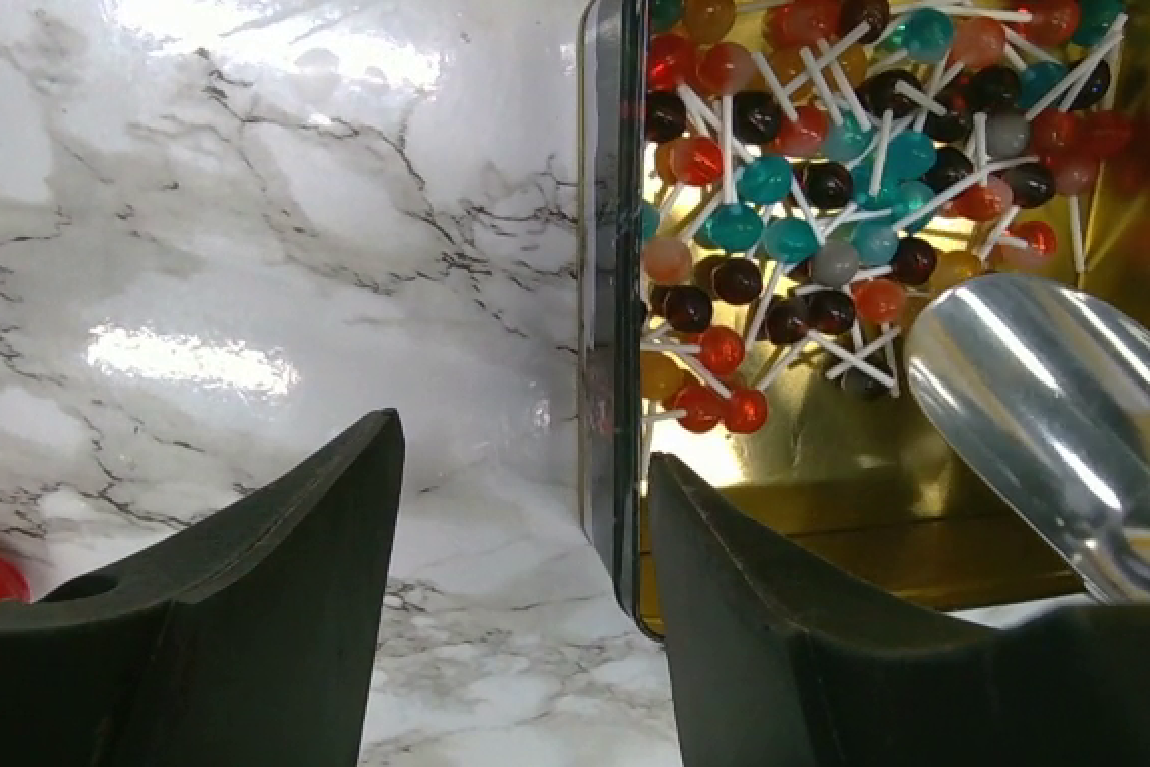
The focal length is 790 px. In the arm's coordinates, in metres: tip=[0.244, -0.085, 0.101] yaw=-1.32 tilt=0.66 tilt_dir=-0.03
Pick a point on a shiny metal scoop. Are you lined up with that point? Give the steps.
Shiny metal scoop: pixel (1046, 386)
Spot straight below the gripper: (465, 369)
Offset right in the picture ≈ 0.150 m
Offset up in the picture ≈ 0.000 m
Picture right, in the arm's axes = (cos(yaw), sin(yaw)) = (cos(-1.32), sin(-1.32)) = (0.248, -0.969)
Picture up, in the arm's axes = (-sin(yaw), cos(yaw)) = (0.969, 0.248)
Move = offset right * picture right + offset up * picture up = 0.150 * (0.248, -0.969) + 0.000 * (0.969, 0.248) = (0.037, -0.145) m
Goal = tip + move = (0.244, -0.085) + (0.037, -0.145) = (0.281, -0.230) m
Length of the move = sqrt(0.037^2 + (-0.145)^2) = 0.150 m
Lined up (within 0.02 m)? 0.150 >= 0.02, so no
